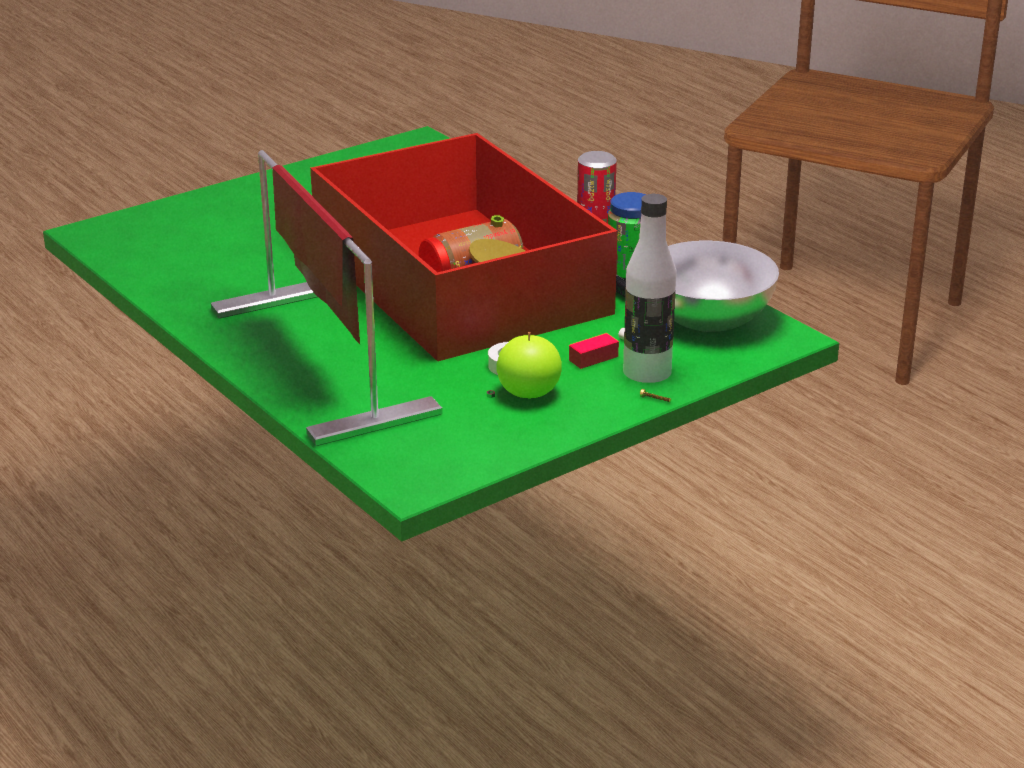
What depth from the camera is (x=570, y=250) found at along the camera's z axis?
2270mm

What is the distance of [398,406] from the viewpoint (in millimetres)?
2125

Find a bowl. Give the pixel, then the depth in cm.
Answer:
(720,281), 238.4 cm

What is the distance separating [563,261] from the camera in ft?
7.455

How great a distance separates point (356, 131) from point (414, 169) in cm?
220.7

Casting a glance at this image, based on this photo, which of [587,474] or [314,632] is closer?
[314,632]

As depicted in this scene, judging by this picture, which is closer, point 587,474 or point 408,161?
point 408,161

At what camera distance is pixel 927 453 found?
10.933 feet

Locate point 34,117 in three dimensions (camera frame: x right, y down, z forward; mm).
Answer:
(-1274, -711, 4802)

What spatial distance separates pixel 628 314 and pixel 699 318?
5.15 inches

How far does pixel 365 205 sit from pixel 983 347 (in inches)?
64.99

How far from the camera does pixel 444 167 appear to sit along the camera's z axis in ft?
8.444

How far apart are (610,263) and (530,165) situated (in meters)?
2.238

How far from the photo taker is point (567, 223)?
2396 millimetres

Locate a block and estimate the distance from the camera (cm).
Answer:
[593, 350], 222.4 cm

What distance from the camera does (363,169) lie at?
2509 millimetres

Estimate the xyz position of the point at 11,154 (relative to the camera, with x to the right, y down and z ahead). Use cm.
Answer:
(-127.4, -58.4, 458.1)

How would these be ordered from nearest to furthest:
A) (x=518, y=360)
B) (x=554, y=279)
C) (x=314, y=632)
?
(x=518, y=360) → (x=554, y=279) → (x=314, y=632)

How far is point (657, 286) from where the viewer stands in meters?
2.132
